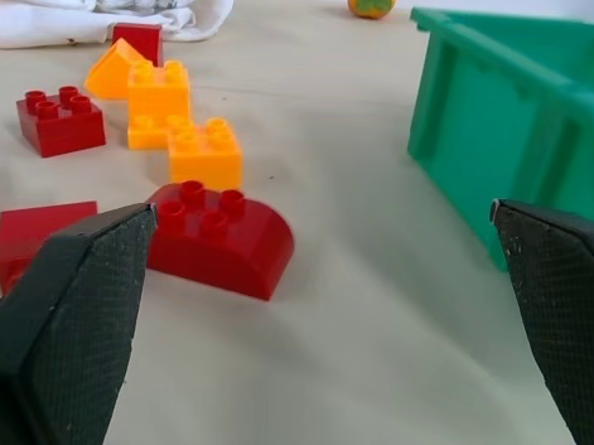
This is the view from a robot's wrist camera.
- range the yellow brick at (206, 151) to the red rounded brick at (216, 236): 6.6 cm
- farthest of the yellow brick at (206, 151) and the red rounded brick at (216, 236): The yellow brick
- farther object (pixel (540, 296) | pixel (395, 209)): Pixel (395, 209)
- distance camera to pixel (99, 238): 7.6 cm
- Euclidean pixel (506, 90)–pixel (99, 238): 18.1 cm
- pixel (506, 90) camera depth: 20.2 cm
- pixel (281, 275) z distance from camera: 19.8 cm
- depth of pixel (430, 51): 25.7 cm
